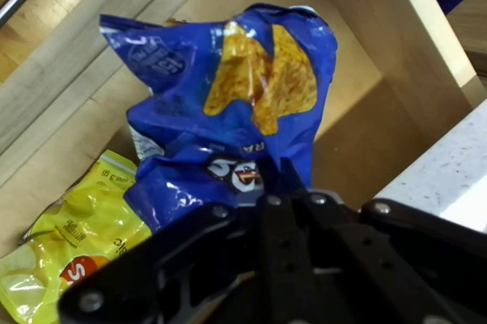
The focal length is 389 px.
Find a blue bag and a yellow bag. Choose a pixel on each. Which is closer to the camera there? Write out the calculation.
Blue bag: pixel (190, 98), depth ≈ 13.6 cm
Yellow bag: pixel (88, 232), depth ≈ 28.2 cm
Comparison: 13.6 < 28.2
Closer: blue bag
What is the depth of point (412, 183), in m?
0.201
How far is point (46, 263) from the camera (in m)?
0.285
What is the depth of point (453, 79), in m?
0.219
